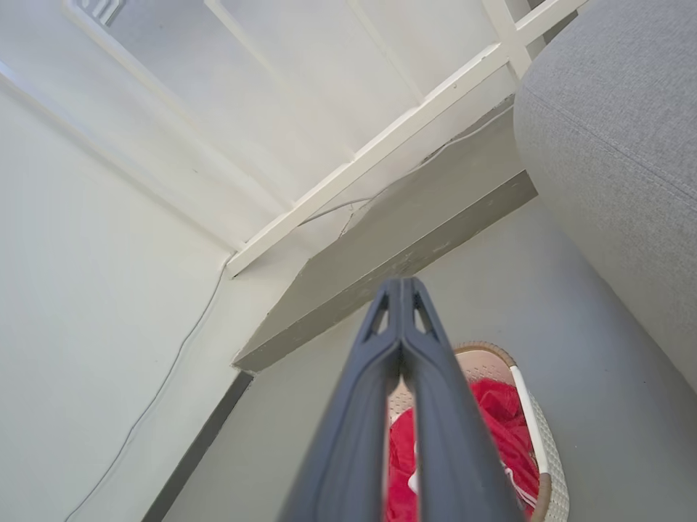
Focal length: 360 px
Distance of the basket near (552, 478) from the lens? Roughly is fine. The depth is 0.28 metres.
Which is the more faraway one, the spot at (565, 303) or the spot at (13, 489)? The spot at (13, 489) is the farther one.
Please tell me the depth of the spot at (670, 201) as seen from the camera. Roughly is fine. The depth is 0.19 metres.
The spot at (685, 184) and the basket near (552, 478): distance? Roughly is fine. Close to 0.25 metres.
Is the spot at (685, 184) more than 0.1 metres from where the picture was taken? Yes
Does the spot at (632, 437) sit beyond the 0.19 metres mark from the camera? Yes
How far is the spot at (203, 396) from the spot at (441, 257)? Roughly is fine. Looks like 0.70 metres.
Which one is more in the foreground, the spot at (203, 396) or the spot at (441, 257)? The closer one is the spot at (441, 257).
